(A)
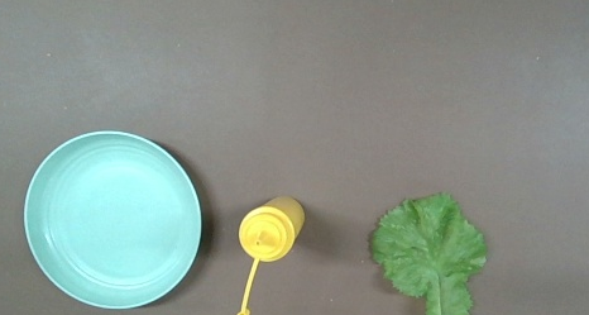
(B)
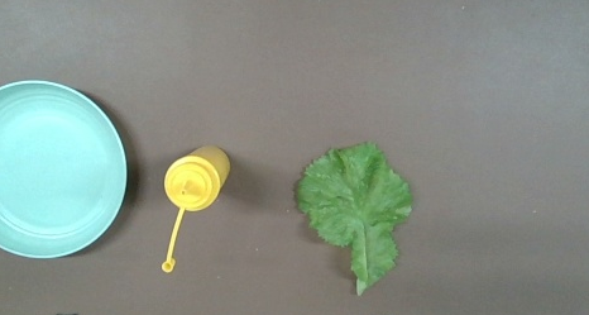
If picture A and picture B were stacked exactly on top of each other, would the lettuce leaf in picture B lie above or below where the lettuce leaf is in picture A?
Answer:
above
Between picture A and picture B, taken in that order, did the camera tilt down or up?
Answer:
down
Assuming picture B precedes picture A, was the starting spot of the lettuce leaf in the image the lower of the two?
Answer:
no
